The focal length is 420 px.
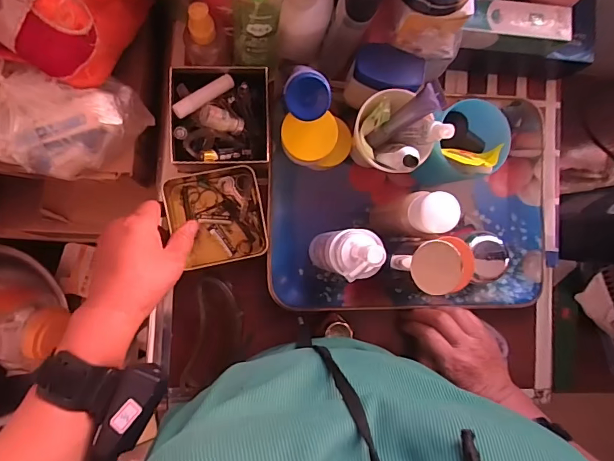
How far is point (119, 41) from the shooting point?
0.40 meters

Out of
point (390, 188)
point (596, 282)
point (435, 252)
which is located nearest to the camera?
point (435, 252)

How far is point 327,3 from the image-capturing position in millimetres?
408

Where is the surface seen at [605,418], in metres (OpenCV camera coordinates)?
(0.714, 0.451, 1.036)

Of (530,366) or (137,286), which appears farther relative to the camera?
(530,366)

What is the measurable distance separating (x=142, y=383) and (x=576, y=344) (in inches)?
26.58

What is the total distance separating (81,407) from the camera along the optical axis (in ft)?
1.05

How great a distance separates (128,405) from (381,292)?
0.960ft

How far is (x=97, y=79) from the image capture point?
0.39 meters

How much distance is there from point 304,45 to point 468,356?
0.38 meters

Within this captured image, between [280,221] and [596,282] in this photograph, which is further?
[596,282]

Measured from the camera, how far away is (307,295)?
48.5cm

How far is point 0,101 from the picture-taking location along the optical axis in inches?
13.78

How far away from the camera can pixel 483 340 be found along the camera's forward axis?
48.4 cm

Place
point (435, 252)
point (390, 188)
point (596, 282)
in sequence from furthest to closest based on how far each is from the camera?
point (596, 282), point (390, 188), point (435, 252)

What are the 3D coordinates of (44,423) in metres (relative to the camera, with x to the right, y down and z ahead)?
(-0.196, 0.144, 0.307)

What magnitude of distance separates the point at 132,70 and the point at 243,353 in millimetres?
329

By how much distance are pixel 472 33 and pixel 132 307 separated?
41.7 cm

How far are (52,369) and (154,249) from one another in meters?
0.12

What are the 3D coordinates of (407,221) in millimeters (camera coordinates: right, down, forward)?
(94, -9, 396)

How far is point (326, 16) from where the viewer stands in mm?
417

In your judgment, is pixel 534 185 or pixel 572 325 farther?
pixel 572 325

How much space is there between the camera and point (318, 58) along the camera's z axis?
1.577 feet
